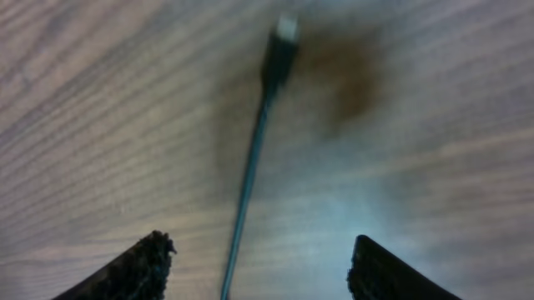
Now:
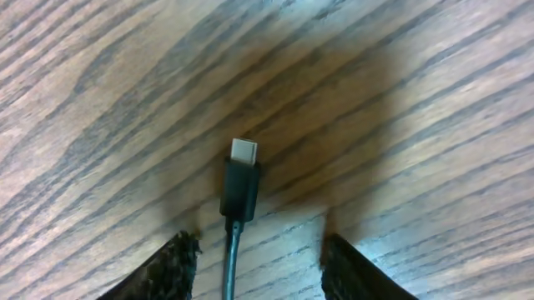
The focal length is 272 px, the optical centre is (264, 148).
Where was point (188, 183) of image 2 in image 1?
[238, 59]
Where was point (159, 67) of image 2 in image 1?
out of view
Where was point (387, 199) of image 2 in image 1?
[390, 89]
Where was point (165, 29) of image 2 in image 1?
out of view
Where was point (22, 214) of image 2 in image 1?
[102, 74]
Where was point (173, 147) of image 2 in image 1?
[231, 27]
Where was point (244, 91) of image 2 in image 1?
out of view
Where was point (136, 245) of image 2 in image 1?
[187, 110]
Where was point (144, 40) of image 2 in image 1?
out of view
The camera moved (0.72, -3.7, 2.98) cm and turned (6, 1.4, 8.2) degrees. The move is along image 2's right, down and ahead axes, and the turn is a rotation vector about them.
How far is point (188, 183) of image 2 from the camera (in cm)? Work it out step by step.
Same point in image 1: (238, 59)
Lens distortion: small
Without the rotation = (238, 59) rotated by (-6, -1.4, -8.2) degrees = (222, 94)
Shift in y = 94 - 183 = -89 px
Pixels from centre = 94 - 148 = -54 px
Depth = (focal length * move down - pixels from centre * move ahead) / shift = (272 * (-3.7) - (-54) * 2.98) / (-89) = (-1006.4 - (-160.92)) / (-89) = -845.48 / (-89) = 9.5 cm
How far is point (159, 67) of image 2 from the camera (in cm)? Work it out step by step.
Same point in image 1: out of view, so can't triangulate
Estimated depth ~ 8.3 cm
